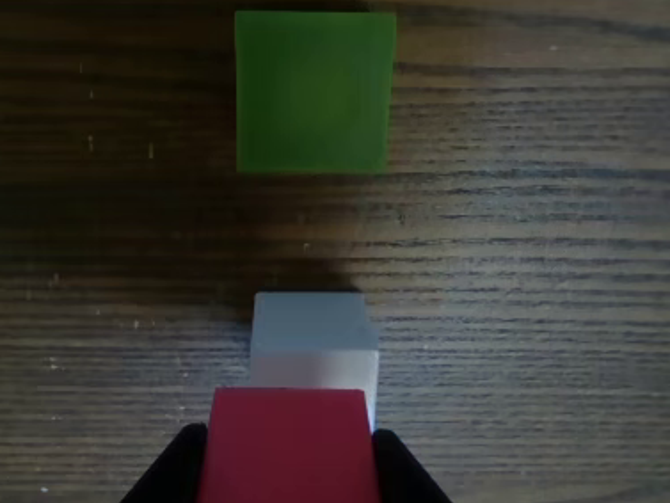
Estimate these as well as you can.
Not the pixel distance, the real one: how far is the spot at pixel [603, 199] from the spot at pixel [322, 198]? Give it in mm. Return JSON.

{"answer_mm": 64}

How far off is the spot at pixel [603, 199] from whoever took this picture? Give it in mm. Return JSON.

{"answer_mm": 136}

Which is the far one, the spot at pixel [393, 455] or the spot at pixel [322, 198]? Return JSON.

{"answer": "spot at pixel [322, 198]"}

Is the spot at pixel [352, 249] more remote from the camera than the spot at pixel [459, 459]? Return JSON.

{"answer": false}

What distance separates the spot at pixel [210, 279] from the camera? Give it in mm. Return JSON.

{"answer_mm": 135}

